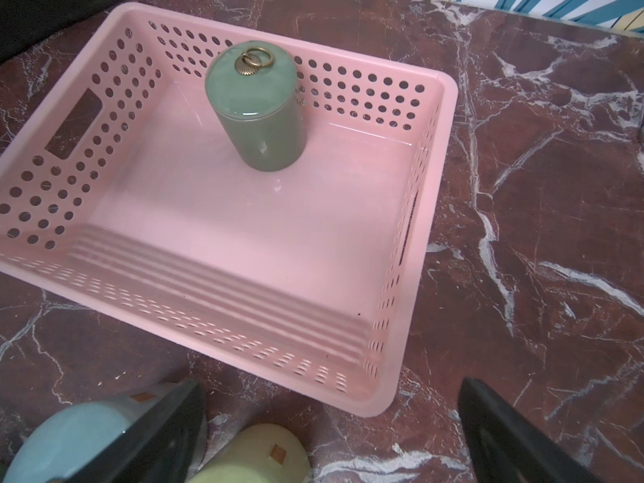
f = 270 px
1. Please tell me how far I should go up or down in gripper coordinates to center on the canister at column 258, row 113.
up: 7.3 cm
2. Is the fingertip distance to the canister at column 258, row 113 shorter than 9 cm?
nope
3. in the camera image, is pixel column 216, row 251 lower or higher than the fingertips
higher
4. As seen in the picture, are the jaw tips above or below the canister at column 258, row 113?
below
